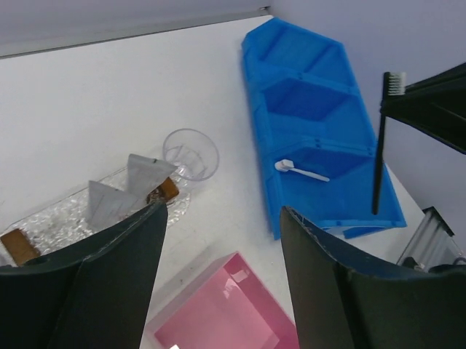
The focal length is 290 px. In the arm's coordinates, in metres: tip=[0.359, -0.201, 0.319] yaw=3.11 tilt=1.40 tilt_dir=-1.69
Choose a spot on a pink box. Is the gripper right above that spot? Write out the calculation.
Pink box: pixel (226, 310)
Spot straight below the gripper: (134, 284)
Gap right in the picture ≈ 0.138 m
Gap up in the picture ≈ -0.028 m
Picture right, in the arm's axes = (cos(yaw), sin(yaw)) = (cos(3.11), sin(3.11)) = (-1.000, 0.032)
Picture up, in the arm's axes = (-sin(yaw), cos(yaw)) = (-0.032, -1.000)
Move = gap right × picture right + gap up × picture up = 0.138 × (-1.000, 0.032) + (-0.028) × (-0.032, -1.000) = (-0.137, 0.032) m
New position = tip + move = (0.359, -0.201) + (-0.137, 0.032) = (0.222, -0.169) m
Length of the move = √((-0.137)² + 0.032²) = 0.141 m
Lined up (within 0.02 m)? 0.141 ≥ 0.02, so no
